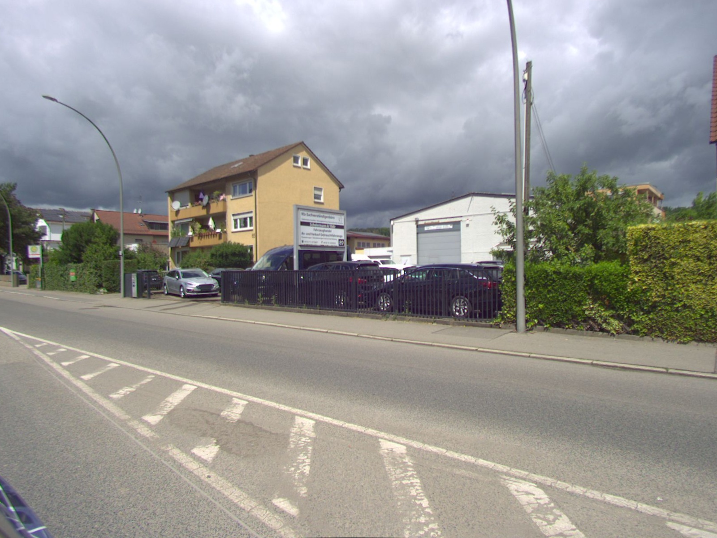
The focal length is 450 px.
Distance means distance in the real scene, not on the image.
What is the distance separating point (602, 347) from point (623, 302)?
1280 mm

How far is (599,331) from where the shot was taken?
365 inches

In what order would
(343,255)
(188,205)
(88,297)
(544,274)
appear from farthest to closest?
(188,205) > (88,297) > (343,255) > (544,274)

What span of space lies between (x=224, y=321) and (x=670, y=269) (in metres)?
11.6

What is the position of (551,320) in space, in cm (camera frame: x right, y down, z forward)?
(424, 109, 984)

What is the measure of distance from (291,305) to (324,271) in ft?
6.46

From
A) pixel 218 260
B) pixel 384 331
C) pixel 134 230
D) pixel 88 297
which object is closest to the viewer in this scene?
pixel 384 331

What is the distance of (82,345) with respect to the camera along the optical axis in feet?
29.3

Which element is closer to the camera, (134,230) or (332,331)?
(332,331)

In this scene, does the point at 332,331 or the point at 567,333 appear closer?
the point at 567,333

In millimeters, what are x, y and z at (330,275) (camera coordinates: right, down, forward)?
(-912, 209, 14260)

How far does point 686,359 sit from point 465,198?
2760 centimetres

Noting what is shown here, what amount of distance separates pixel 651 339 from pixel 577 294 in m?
1.53

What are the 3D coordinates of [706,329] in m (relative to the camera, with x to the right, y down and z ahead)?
(6.31, 1.07, 8.16)

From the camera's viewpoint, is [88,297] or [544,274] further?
[88,297]

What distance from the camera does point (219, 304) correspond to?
63.1 ft

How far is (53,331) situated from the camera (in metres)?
11.1

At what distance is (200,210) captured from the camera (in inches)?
1623

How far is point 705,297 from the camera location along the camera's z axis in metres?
8.11

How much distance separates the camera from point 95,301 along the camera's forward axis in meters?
24.1

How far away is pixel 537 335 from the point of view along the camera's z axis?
9.64 m

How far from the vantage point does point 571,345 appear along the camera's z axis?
844 centimetres

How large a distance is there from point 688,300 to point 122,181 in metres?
25.5
